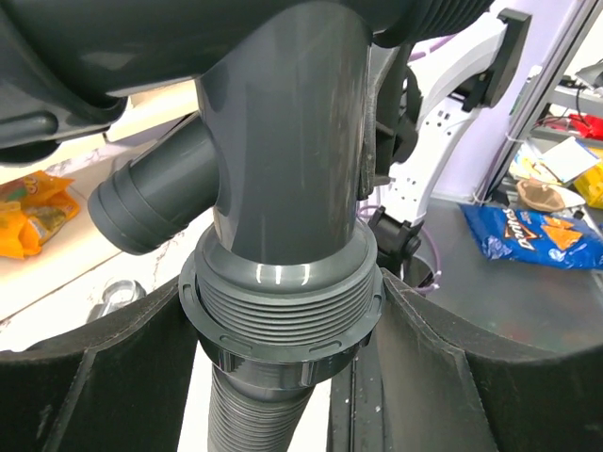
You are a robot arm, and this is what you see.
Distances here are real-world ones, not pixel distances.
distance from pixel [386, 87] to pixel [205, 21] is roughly 0.120 meters
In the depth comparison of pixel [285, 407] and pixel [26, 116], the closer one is pixel [26, 116].
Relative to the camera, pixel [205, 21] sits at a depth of 0.064 meters.
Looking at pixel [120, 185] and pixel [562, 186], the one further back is pixel [562, 186].
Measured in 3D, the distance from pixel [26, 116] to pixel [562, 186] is 1.211 meters.
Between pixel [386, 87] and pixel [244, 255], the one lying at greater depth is pixel [386, 87].
